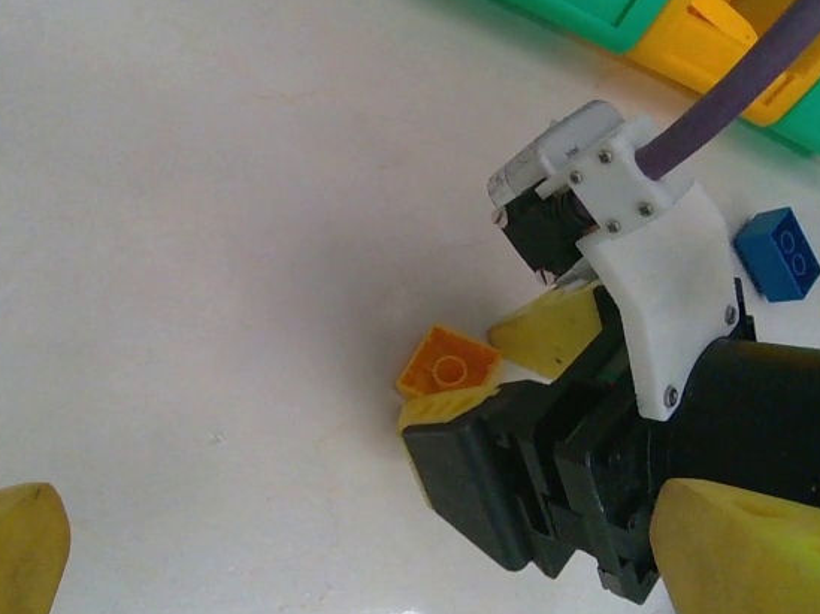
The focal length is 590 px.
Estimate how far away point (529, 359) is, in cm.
25.5
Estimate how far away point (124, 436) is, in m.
0.194
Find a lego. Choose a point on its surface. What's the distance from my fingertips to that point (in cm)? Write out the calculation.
Where the fingertips would meet: pixel (358, 512), depth: about 9.4 cm
Lego: pixel (774, 250), depth: about 33.8 cm
Forward = object depth - fingertip depth = 33.8 - 9.4 = 24.4 cm
Right of the fingertips: about 24.6 cm
Down from the fingertips: about -6.0 cm
Straight-line distance = sqrt(forward^2 + right^2 + down^2) = sqrt(24.4^2 + 24.6^2 + (-6.0)^2) = 35.2 cm
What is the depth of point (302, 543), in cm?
21.7
